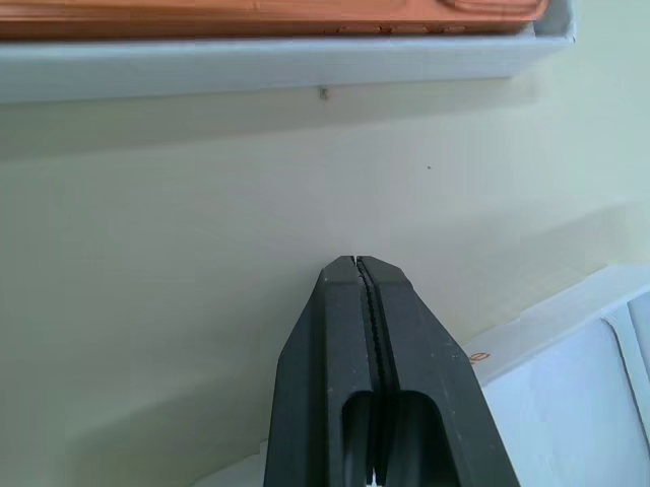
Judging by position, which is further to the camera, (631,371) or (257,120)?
(631,371)

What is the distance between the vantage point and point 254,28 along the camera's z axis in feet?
0.27

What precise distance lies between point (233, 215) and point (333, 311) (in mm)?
40

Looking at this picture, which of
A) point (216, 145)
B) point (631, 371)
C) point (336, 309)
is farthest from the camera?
point (631, 371)

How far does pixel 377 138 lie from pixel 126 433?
9.5 centimetres

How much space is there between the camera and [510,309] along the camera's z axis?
124mm

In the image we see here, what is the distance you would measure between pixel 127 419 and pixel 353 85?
0.10m

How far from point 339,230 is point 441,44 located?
5.4 centimetres

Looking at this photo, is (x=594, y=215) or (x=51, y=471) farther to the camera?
(x=594, y=215)

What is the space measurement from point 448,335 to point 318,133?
0.06m

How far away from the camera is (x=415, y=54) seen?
0.10m

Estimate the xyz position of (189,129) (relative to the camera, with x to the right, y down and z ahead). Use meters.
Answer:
(-0.031, -0.027, 0.095)

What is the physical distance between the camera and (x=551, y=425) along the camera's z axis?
4.83 inches

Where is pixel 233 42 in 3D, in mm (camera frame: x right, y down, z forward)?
(-18, -41, 81)

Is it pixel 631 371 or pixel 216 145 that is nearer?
pixel 216 145

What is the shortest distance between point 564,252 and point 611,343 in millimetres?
37

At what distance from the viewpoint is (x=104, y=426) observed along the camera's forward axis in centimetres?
8.2

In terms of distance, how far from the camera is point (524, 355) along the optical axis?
92 mm

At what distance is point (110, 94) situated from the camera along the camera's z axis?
0.09 m

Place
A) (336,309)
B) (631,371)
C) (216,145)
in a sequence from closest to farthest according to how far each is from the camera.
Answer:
(336,309) < (216,145) < (631,371)

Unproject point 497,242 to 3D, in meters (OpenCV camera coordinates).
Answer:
(0.056, 0.000, 0.125)

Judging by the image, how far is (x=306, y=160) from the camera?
105mm

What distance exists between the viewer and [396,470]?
0.06m
